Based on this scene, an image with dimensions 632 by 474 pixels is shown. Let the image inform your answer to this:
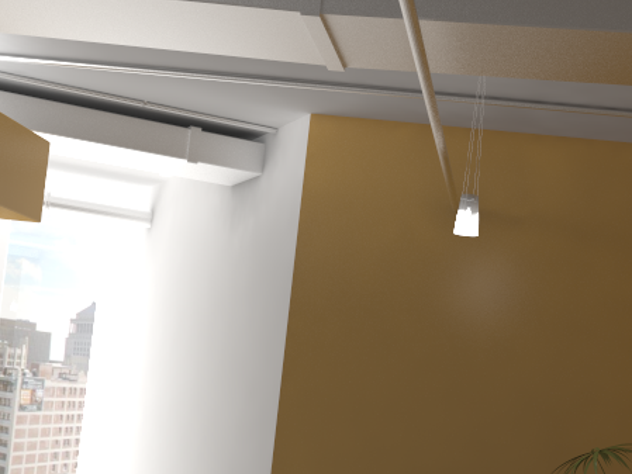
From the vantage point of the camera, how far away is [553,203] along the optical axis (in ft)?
35.0

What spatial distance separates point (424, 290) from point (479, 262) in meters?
0.53

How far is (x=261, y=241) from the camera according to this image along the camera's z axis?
1186cm

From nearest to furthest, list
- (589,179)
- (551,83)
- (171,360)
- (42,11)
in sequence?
(42,11) < (551,83) < (589,179) < (171,360)

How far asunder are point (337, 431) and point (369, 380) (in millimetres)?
517

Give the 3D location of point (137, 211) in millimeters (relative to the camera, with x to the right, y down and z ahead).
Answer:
(-2221, -299, 16016)

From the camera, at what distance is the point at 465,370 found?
10558mm

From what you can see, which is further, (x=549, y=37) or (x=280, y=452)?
(x=280, y=452)

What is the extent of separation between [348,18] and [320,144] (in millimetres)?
4398

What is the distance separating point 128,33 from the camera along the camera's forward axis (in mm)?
7514

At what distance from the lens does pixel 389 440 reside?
416 inches

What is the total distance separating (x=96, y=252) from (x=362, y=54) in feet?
38.6

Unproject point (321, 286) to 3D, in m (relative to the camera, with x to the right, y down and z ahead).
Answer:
(0.05, 0.43, 10.85)

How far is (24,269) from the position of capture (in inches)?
711

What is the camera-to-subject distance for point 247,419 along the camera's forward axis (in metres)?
11.5

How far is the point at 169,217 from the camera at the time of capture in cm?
1524

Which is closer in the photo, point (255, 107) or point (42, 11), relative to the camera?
point (42, 11)

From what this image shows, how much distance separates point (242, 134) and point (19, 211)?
2601 mm

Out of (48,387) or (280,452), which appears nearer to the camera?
(280,452)

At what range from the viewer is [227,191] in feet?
43.1

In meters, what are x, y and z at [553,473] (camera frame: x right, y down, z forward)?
(2.01, 1.99, 10.31)

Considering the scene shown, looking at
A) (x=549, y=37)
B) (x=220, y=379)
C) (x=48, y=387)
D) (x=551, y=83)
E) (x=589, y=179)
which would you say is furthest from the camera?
(x=48, y=387)

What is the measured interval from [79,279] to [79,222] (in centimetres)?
81
